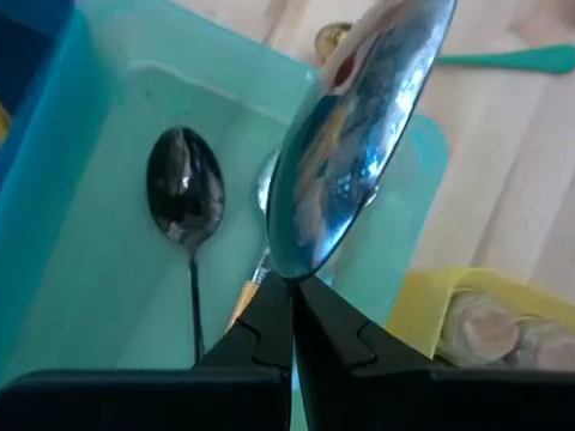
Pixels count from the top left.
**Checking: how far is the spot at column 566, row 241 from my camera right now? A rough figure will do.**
About 0.29 meters

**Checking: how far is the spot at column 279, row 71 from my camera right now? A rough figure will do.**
About 0.20 meters

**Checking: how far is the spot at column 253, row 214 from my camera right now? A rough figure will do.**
About 0.24 meters

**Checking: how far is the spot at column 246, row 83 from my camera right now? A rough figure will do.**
About 0.22 meters

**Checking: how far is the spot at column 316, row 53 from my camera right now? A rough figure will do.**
About 0.25 meters

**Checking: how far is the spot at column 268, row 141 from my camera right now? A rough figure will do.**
About 0.24 meters

